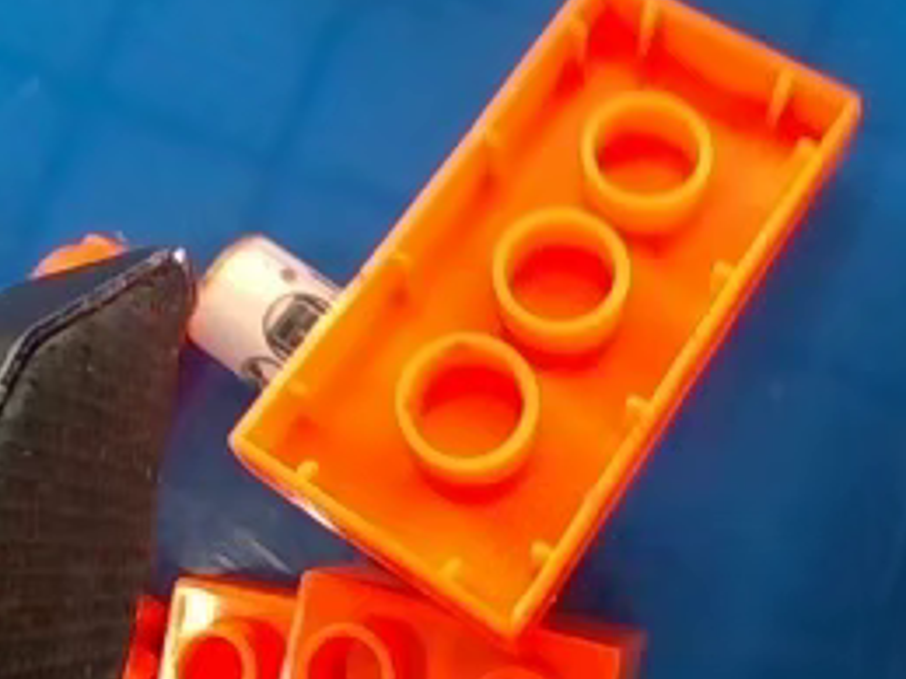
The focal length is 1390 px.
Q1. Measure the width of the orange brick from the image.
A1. 3.1 cm

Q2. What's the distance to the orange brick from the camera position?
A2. 13.3 cm

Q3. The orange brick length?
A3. 6.0 cm

